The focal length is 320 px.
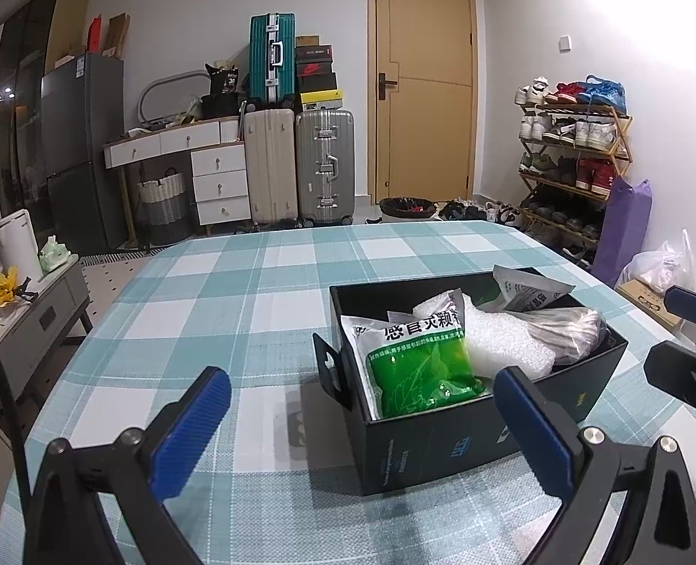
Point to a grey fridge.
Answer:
[81, 142]

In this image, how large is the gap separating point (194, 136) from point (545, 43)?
2279 millimetres

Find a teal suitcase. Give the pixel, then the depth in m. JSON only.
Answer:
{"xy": [271, 57], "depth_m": 1.442}

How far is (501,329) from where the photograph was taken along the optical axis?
0.534 feet

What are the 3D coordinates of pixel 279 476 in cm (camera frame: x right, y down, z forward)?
(-4.2, 11.6, 15.9)

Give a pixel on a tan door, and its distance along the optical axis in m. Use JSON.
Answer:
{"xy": [424, 80], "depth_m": 2.012}

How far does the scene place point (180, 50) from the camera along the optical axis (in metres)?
1.540

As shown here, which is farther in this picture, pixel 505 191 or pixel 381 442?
pixel 505 191

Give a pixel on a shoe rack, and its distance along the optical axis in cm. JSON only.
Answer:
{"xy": [571, 157], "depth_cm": 128.7}

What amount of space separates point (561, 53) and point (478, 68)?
0.911 metres

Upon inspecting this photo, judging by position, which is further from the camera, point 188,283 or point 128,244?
point 128,244

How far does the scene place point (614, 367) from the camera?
0.146 m

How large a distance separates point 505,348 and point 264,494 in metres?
0.159

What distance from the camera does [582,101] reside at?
0.959 metres

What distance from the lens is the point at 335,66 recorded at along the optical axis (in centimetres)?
187.5

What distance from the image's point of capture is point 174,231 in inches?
70.20

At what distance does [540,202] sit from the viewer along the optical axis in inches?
59.72

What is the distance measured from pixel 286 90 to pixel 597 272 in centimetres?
191.7

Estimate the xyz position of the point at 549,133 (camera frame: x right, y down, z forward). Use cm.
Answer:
(100.3, -75.0, 120.9)

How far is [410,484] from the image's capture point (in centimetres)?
14.8

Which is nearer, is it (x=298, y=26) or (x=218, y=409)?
(x=218, y=409)
